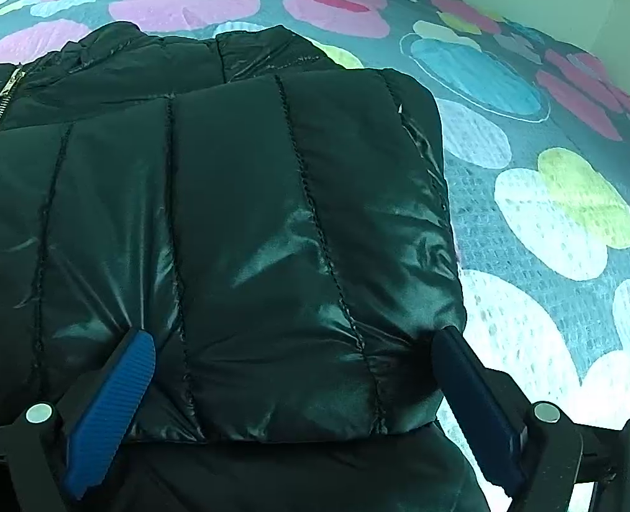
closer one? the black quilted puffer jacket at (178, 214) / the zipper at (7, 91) The black quilted puffer jacket is closest.
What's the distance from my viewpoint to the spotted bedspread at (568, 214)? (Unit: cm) Roughly 20.3 cm from the viewpoint.
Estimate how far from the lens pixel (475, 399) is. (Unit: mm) Approximately 81 mm.
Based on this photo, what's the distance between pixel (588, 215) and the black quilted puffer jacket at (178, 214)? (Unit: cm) Estimated: 24.6 cm.
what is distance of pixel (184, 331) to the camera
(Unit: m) It's 0.099 m away.
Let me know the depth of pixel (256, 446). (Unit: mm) The depth is 92 mm.
